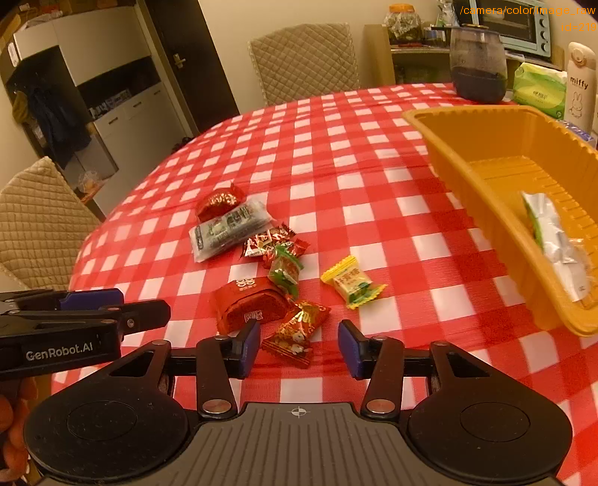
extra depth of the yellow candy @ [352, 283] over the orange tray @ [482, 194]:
4.4 cm
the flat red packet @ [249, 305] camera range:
19.3 cm
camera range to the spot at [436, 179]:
26.6 cm
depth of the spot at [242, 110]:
132.0 cm
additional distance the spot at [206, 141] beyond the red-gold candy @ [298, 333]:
36.1 cm
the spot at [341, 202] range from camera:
27.7 cm
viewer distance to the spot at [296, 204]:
29.4 cm
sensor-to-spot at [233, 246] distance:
27.3 cm
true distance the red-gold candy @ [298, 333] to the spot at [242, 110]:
145.0 cm
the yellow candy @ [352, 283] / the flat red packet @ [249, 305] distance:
7.4 cm
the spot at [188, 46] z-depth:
215.6 cm
